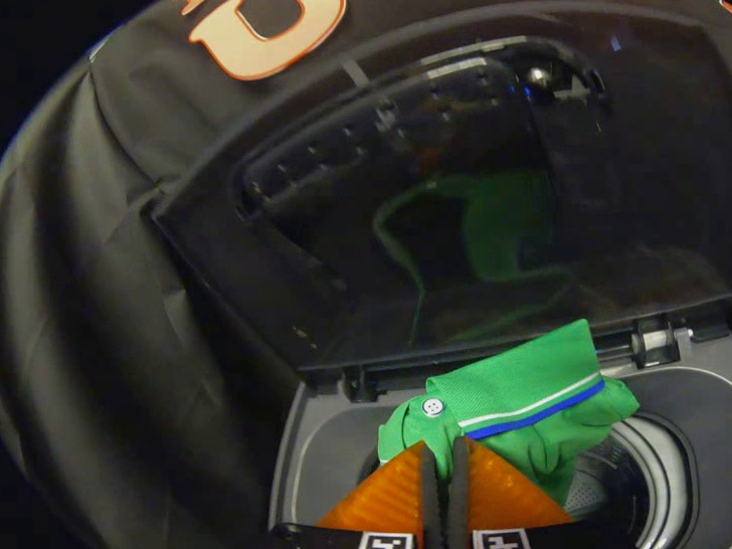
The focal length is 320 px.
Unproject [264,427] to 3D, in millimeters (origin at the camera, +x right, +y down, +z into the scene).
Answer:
(-260, 392, 652)

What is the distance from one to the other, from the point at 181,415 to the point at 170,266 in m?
0.34

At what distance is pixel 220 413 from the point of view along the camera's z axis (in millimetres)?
581

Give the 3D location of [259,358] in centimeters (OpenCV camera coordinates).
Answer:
(-26.6, 22.0, 73.1)

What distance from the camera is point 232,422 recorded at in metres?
0.59

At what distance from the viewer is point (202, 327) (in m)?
0.62

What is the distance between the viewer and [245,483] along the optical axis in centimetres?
52.6

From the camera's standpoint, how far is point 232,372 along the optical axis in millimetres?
651

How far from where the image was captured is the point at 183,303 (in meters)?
0.60

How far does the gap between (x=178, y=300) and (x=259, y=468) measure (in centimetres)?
44.8

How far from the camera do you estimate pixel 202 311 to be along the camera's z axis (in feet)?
2.08

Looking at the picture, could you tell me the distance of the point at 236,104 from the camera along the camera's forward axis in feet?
1.68

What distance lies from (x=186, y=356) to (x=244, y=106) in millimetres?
565

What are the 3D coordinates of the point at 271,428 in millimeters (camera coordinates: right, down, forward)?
(-247, 403, 667)

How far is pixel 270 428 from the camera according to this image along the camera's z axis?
66.5 centimetres
